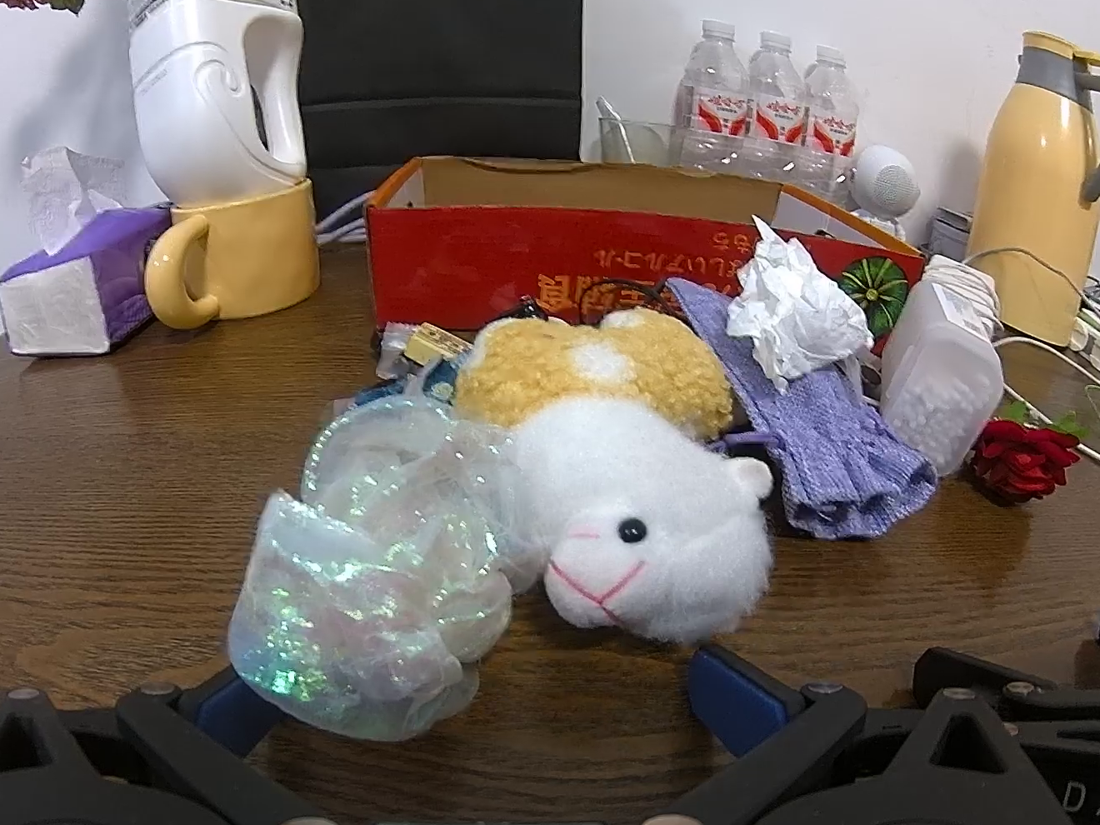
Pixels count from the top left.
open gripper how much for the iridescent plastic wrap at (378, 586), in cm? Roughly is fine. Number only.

6

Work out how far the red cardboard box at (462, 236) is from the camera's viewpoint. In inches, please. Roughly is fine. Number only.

12

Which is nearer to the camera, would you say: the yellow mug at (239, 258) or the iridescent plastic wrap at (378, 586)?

iridescent plastic wrap

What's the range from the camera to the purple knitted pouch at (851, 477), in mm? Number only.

187

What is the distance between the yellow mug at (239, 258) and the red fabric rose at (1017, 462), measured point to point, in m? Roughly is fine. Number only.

0.42

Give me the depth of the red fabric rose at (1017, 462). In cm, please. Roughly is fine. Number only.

20

